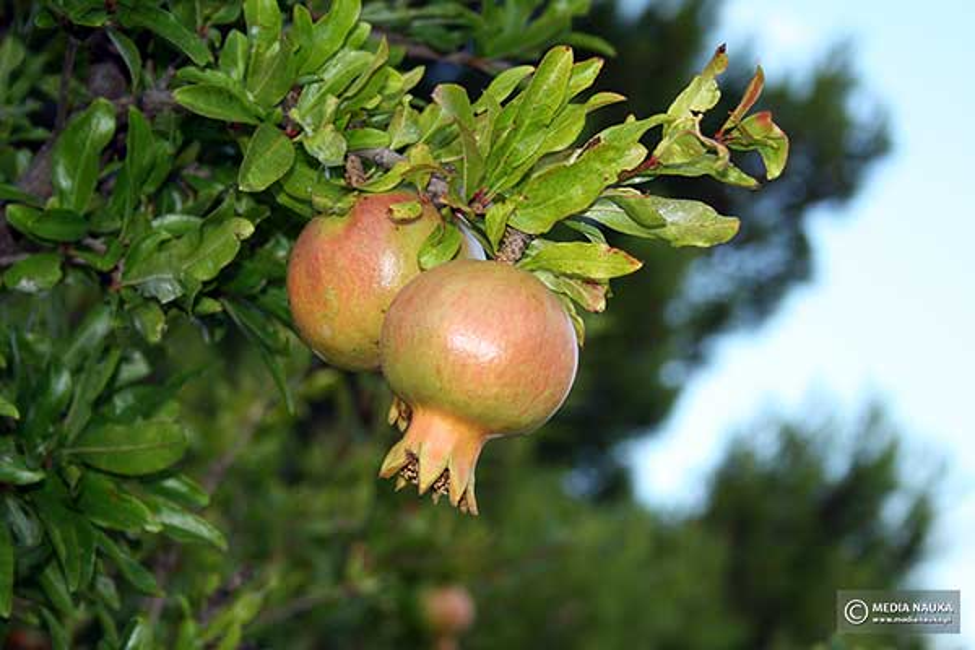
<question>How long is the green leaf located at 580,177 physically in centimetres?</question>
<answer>7.2 cm</answer>
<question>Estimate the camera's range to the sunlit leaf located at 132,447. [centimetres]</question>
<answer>84.2 cm</answer>
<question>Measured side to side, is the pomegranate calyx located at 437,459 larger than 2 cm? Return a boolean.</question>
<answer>true</answer>
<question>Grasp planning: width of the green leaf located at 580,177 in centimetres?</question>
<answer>1.8 cm</answer>
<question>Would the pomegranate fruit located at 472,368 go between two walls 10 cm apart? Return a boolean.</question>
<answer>true</answer>
